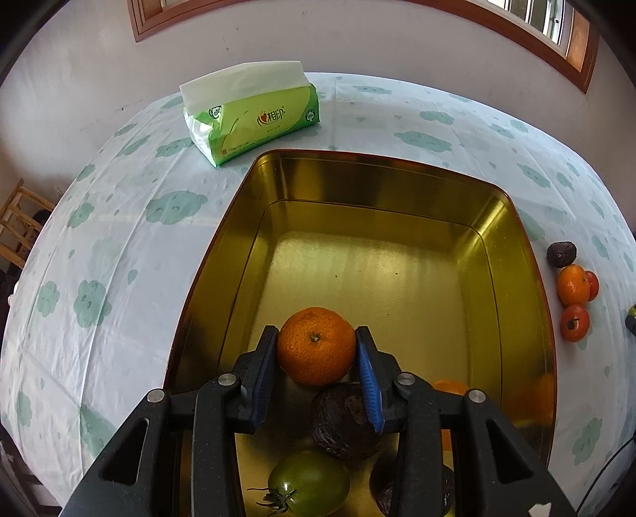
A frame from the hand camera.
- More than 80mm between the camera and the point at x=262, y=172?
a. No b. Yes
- b. Yes
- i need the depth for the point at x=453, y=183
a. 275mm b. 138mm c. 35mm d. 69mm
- b. 138mm
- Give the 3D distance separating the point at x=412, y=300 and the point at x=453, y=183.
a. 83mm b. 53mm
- a. 83mm
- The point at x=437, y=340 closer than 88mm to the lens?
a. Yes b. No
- b. No
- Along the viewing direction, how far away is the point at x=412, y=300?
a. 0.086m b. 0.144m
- b. 0.144m
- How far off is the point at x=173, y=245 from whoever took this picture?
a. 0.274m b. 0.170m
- b. 0.170m
